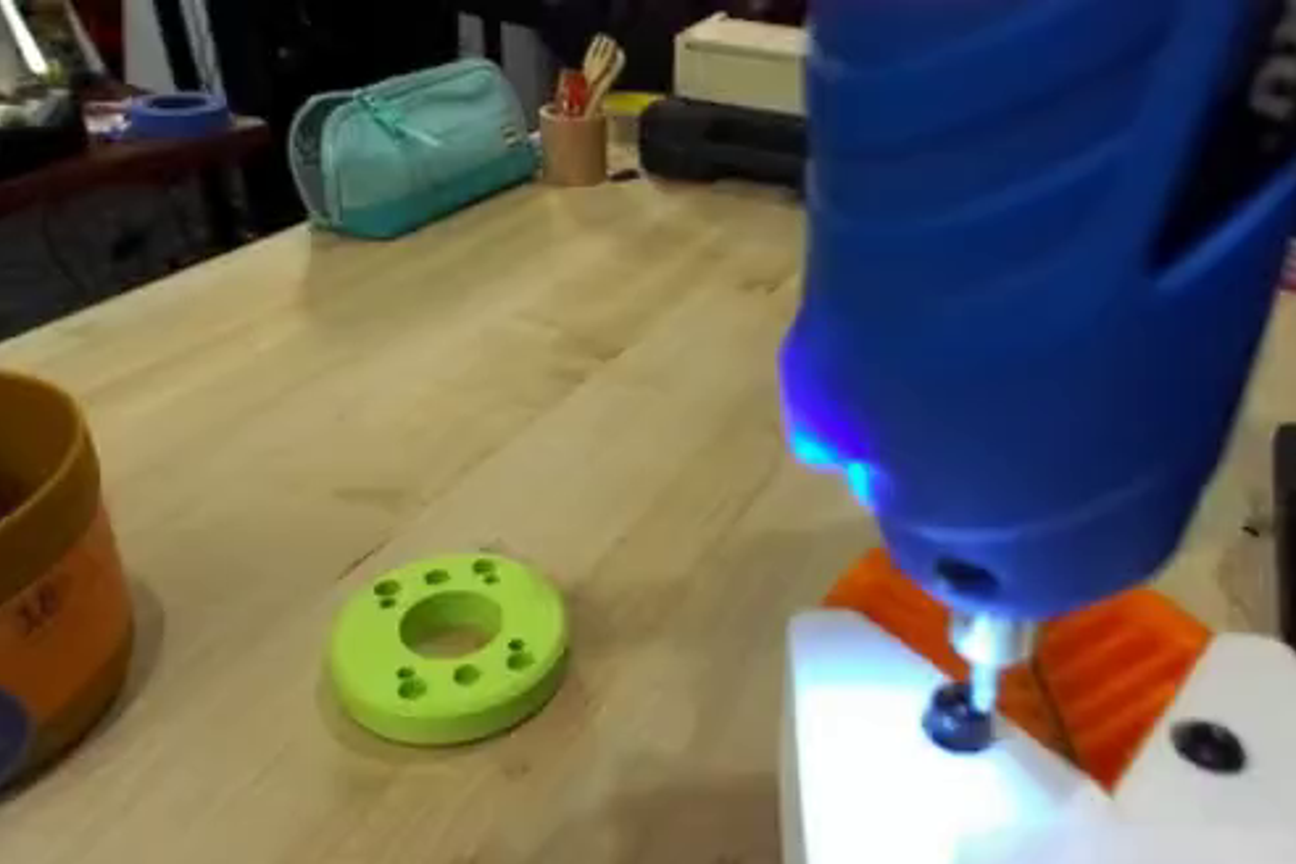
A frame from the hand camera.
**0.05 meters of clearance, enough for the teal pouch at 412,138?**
no

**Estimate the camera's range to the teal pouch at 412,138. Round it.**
Around 72 centimeters.

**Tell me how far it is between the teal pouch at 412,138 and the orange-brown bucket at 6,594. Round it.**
52 centimeters or so.

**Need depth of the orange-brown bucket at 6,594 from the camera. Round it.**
The orange-brown bucket at 6,594 sits about 28 centimeters away.

